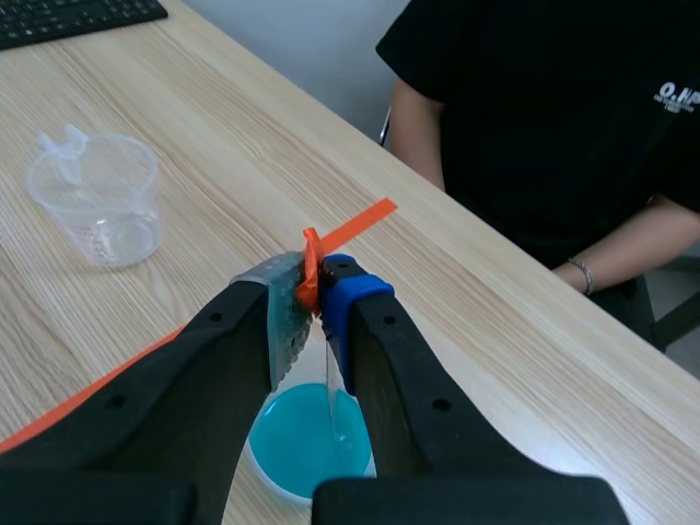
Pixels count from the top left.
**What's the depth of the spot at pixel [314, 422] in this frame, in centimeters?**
31.2 centimeters

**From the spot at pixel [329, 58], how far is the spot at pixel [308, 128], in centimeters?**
39.8 centimeters

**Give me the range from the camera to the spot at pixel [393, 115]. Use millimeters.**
706 millimeters

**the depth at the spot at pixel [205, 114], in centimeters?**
53.4 centimeters

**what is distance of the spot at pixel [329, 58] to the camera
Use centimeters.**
86.2 centimeters

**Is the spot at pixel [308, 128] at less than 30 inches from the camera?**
yes

